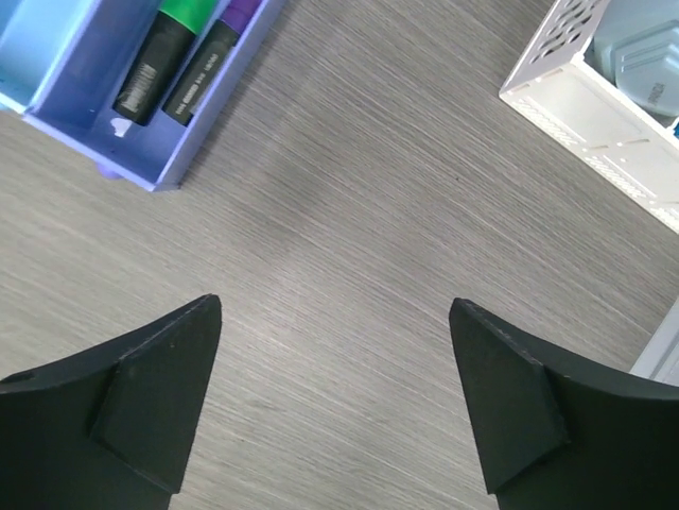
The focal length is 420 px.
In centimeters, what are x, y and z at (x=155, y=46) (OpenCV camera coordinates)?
(-12.4, -13.9, 27.6)

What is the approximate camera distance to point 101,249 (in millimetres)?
307

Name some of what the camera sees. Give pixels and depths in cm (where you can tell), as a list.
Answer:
- white slotted rack (594, 117): 28.8 cm
- purple bin (160, 160)

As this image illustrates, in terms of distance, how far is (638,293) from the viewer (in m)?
0.380

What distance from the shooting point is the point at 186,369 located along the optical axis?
0.116m

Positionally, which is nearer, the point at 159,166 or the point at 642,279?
the point at 159,166

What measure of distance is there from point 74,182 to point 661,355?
0.538 m

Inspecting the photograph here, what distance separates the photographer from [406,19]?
1.036ft

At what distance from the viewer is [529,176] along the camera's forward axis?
1.144 ft

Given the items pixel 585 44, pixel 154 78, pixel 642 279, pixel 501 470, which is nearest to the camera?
pixel 501 470

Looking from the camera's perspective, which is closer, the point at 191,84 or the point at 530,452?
the point at 530,452

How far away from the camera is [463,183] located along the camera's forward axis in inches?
13.42

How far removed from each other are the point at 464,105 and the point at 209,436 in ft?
1.112

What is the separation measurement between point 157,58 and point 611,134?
32.1 centimetres

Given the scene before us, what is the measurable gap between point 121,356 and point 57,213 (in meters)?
0.270

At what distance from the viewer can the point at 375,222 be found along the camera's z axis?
13.18 inches

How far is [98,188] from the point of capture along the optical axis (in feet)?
0.987

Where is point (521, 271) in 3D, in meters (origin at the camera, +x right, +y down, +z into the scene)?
(0.157, 0.015, 0.360)
